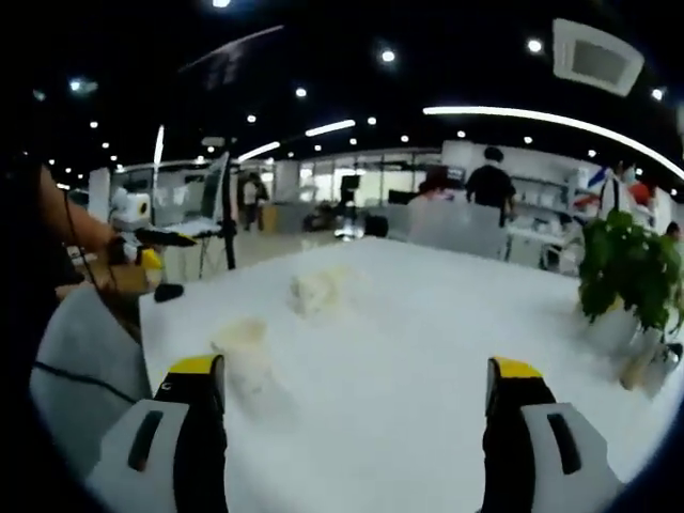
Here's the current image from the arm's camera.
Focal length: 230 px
Input: How far into the scene is point (210, 297), counting from the camera, in inches? Round it. Answer in a sentence.
Output: Seen from the camera, point (210, 297) lies at a depth of 19 in.
Input: What depth does the camera see point (236, 377) at, in inches? Round it. Answer in a sentence.
Output: From where the picture was taken, point (236, 377) is about 8 in away.
Input: Which is the closer of the two, point (509, 191) or point (540, 196)? Answer in a sentence.
Output: Between point (540, 196) and point (509, 191), the nearer to the camera turns out to be point (509, 191).
Input: In three-dimensional space, how far apart are point (459, 214) and point (540, 196), in inches? Round it. Answer in a sentence.
Output: A straight line from point (459, 214) to point (540, 196) would be 160 in long.
Input: Tell me which of point (479, 393) and point (231, 266) is more distant from the lens. Answer in a sentence.
Output: Given point (479, 393) and point (231, 266), the farther one from the lens is point (231, 266).
Input: does the camera sit more than 30 in from point (459, 214)
Write 1 for yes and 0 for no.
Output: 1
